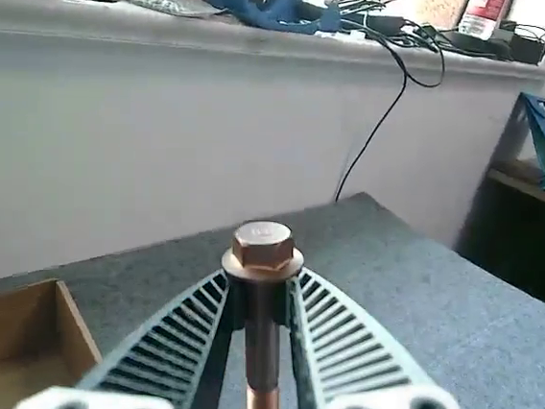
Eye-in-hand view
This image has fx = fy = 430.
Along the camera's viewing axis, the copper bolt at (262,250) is 4.6 in out.
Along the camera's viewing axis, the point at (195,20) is 15.9 in out.
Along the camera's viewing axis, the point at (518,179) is 44.5 in out.
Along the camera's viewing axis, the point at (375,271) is 22.5 in out.
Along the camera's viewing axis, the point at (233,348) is 15.7 in out.
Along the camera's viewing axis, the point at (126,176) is 18.1 in out.
